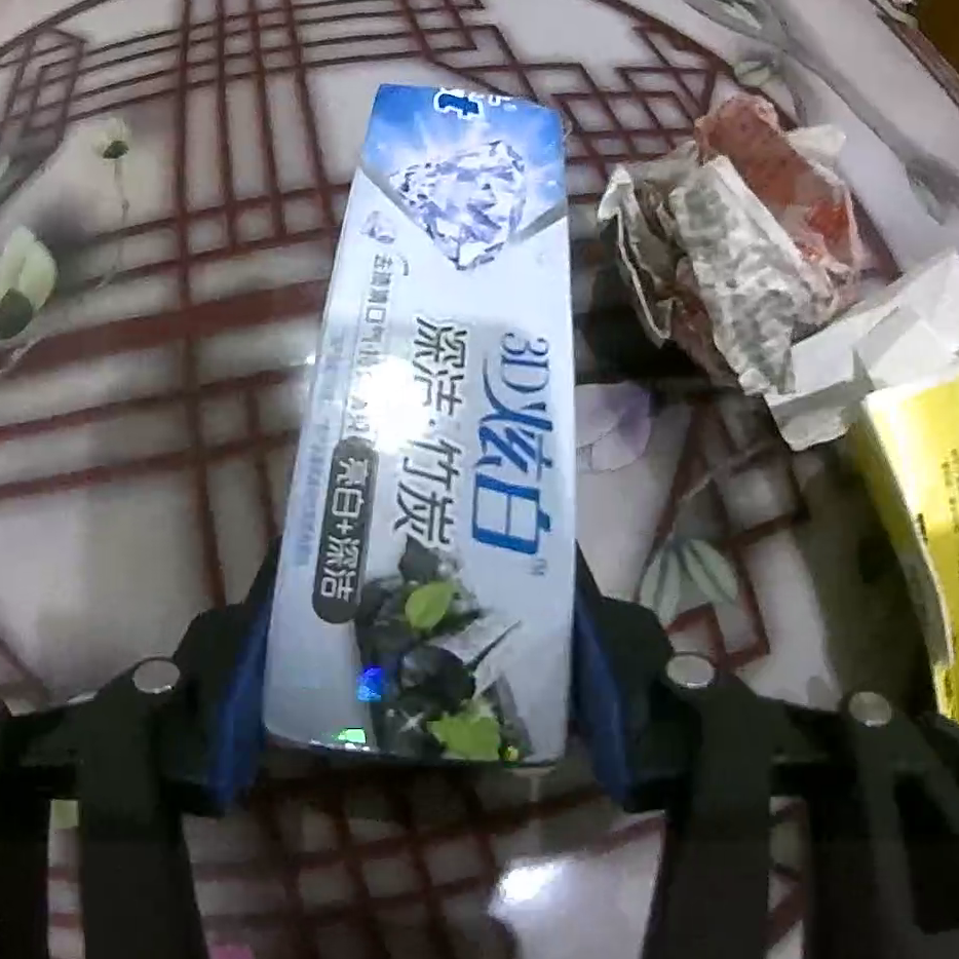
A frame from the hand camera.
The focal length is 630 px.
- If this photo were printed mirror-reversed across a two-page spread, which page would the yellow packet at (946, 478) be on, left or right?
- Left
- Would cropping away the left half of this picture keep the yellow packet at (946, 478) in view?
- Yes
